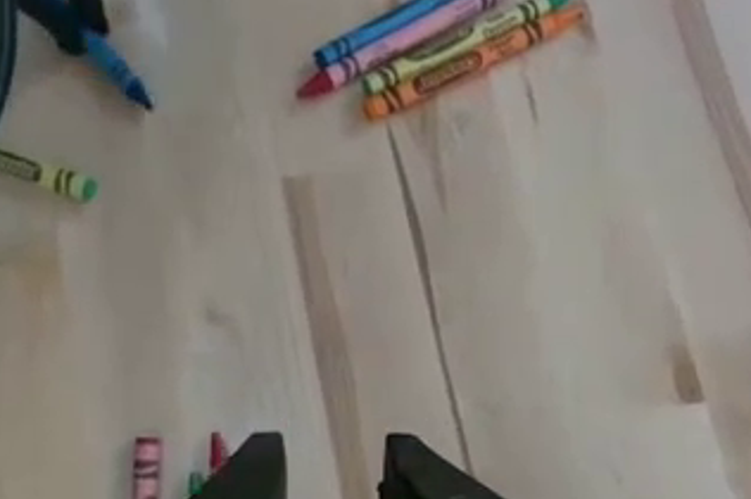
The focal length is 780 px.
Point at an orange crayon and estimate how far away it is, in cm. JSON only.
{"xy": [476, 62], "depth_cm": 29.1}
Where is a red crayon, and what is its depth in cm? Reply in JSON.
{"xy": [148, 445], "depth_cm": 27.0}
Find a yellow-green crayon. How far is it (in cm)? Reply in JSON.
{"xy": [53, 177], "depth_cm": 29.0}
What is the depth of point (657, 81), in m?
0.293
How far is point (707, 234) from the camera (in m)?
0.280
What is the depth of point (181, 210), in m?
0.292
